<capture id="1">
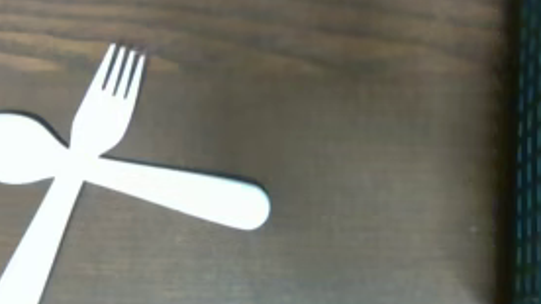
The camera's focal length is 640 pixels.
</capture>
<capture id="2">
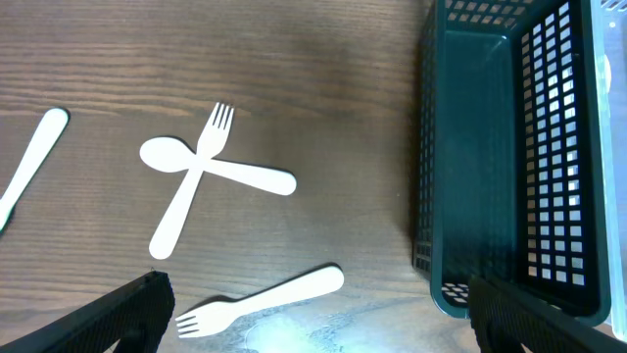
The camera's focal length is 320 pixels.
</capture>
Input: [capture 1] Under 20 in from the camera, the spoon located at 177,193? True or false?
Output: True
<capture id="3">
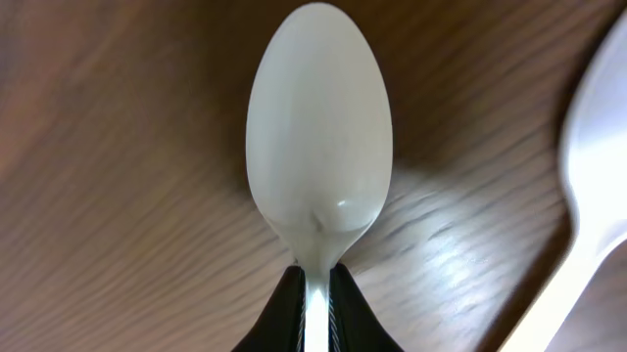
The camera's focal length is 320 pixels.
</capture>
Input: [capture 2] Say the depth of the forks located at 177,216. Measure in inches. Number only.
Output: 12.2
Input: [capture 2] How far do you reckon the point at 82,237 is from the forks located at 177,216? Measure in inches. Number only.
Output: 3.7
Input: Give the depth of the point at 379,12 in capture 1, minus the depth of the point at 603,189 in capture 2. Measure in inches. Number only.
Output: 4.2
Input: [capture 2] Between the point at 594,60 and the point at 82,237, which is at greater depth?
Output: point at 82,237
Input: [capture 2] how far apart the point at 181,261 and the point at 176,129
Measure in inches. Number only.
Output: 5.2
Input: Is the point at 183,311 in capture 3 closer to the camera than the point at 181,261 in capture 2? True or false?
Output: True
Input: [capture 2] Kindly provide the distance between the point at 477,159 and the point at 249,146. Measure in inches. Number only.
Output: 9.2
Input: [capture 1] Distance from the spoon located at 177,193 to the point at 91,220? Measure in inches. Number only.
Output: 1.7
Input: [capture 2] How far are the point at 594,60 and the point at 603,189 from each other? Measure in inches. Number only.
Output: 4.1
